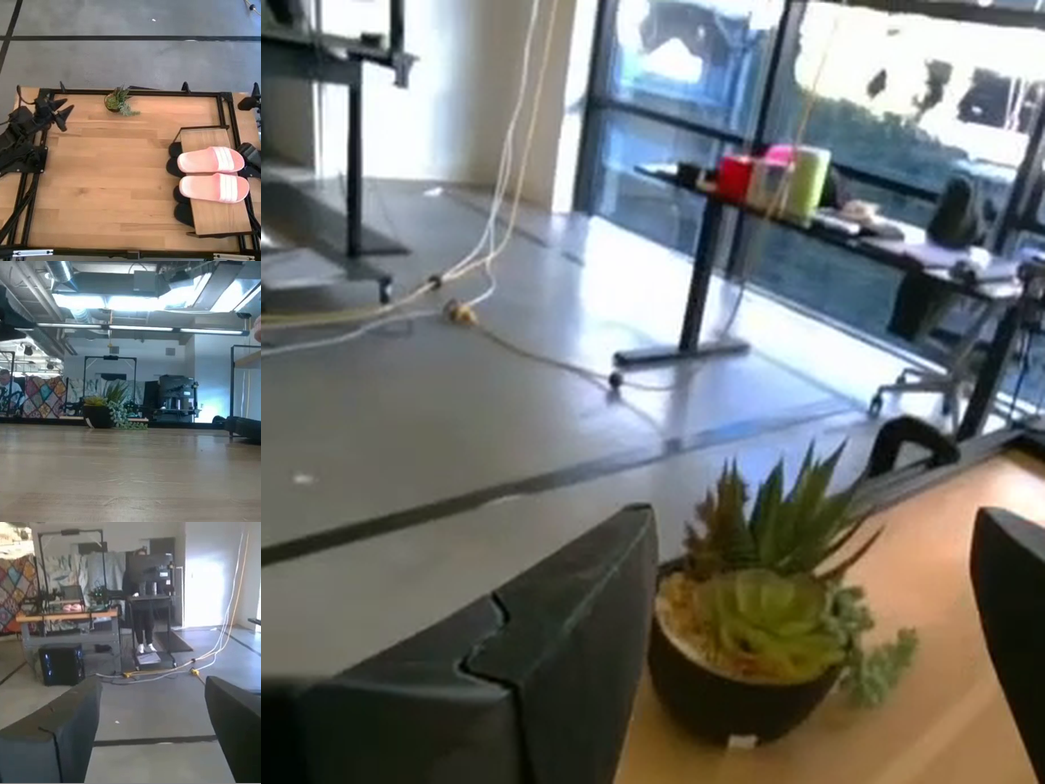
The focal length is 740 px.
Prompt: How far does the small potted plant located at x=766, y=619 sit from the gripper fingertips? Say it as you would aloud.
Response: nine inches

